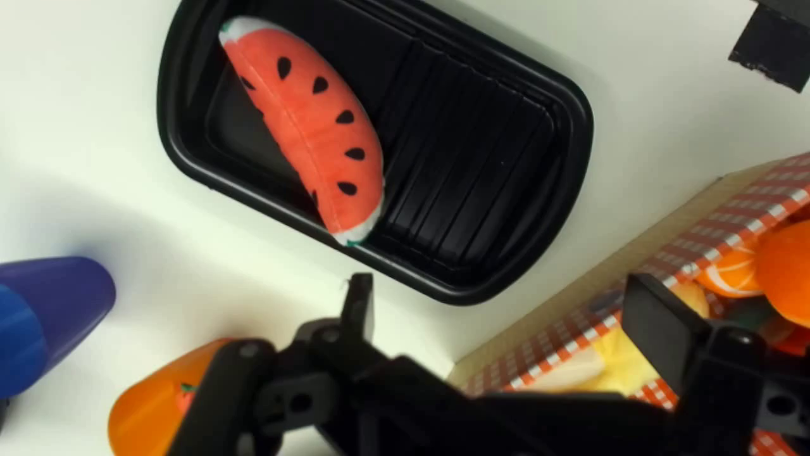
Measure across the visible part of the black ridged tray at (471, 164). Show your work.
Physical size: about 25.9 cm
Opposite edges: (172, 23), (566, 218)
Size in the image = sqrt((566 - 172)^2 + (218 - 23)^2) = 440 px
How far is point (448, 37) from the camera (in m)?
0.28
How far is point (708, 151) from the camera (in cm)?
29.6
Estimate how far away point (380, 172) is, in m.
0.27
